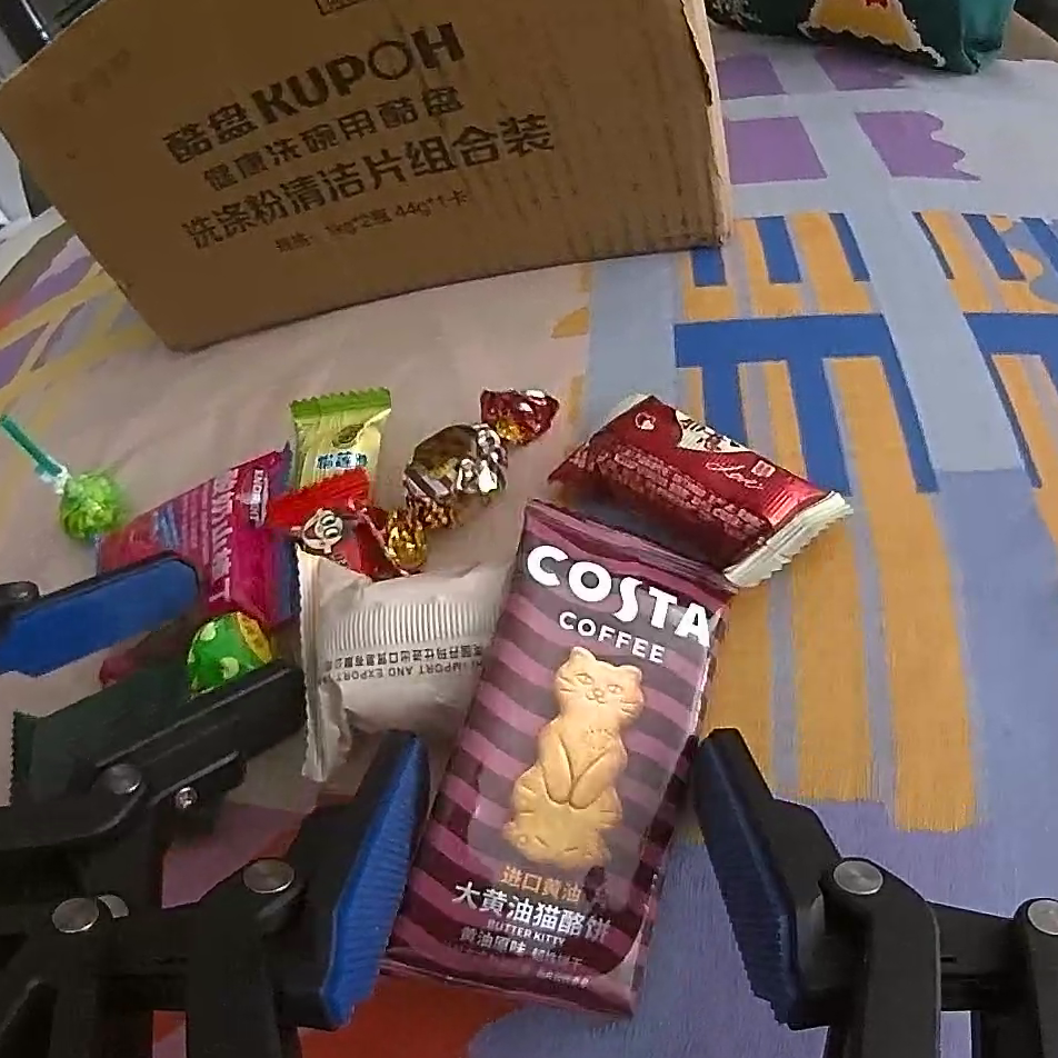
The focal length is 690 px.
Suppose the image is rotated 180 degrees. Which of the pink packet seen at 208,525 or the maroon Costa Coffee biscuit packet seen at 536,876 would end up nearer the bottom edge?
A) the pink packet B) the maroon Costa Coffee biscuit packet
A
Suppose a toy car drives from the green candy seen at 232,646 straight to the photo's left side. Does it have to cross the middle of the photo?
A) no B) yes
A
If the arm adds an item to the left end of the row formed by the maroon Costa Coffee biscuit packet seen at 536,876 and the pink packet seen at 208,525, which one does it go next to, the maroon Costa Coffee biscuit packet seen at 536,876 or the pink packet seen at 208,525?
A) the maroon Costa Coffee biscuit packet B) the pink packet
B
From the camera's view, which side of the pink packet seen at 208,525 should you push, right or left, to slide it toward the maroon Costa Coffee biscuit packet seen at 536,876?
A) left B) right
A
